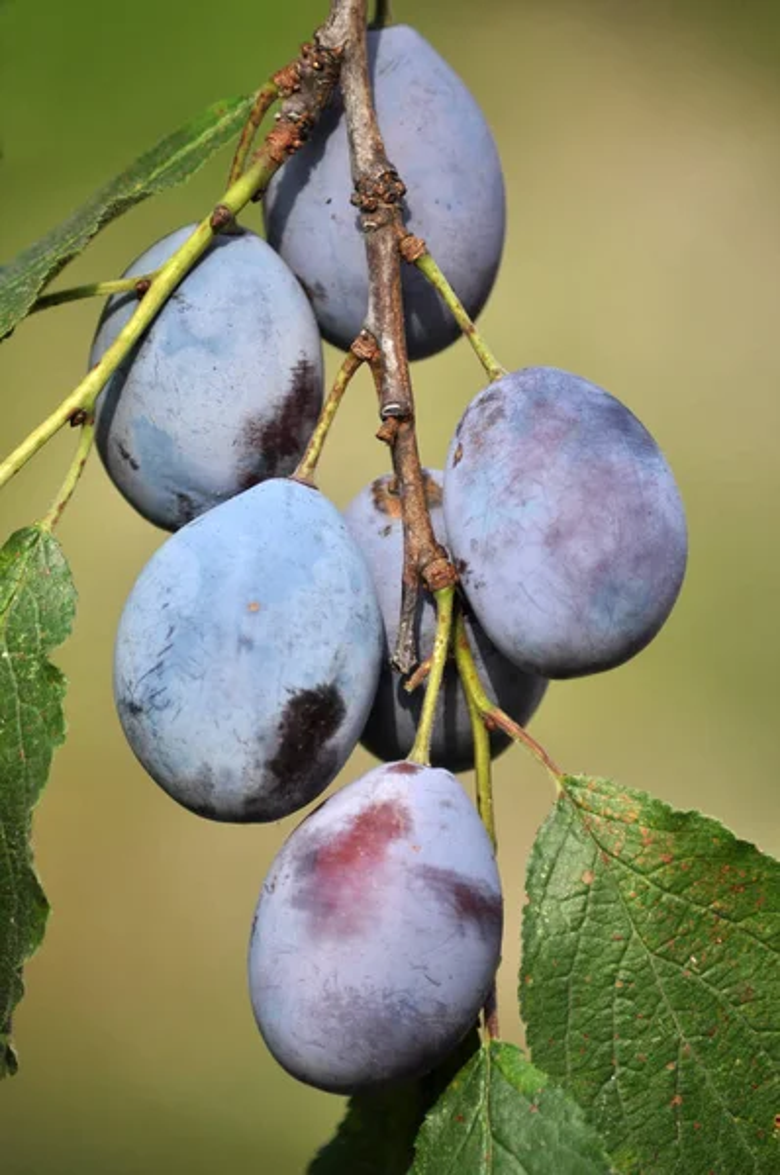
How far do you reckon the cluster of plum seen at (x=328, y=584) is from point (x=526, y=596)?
Around 2.4 cm.
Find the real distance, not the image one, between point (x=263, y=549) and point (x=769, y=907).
Around 7.7 cm.
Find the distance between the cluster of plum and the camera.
Around 28.4 cm.
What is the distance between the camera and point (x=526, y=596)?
Around 28.3 cm.
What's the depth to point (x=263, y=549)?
Around 28.4 cm.
